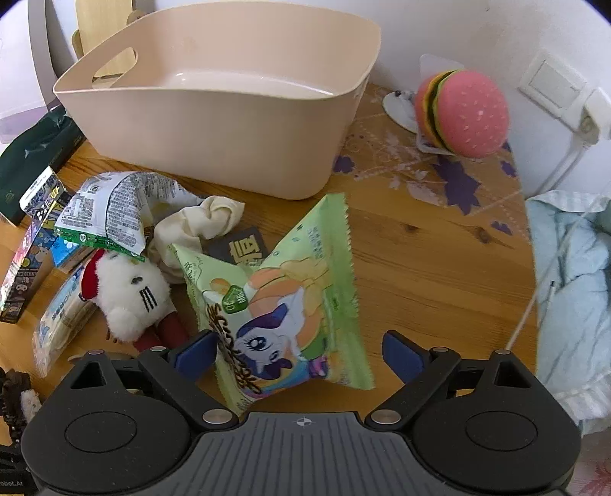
- Depth to the point at (443,245), please. (in inches)
= 8.6
- In this picture, how far from the camera is the point at (324,448), in inches?
= 1.8
- Camera distance of the point at (463,225), in inches?
= 9.0
- Distance of the point at (272,233) from the lens, in inches?
= 8.7
